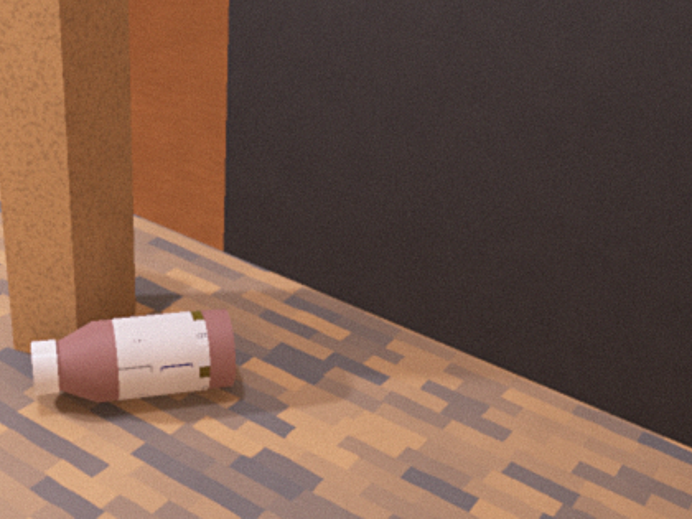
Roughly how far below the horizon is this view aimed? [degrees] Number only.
29
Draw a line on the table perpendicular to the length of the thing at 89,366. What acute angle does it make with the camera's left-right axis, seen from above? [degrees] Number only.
70
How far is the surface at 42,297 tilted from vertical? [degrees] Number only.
0
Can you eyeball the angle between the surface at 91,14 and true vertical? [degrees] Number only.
0
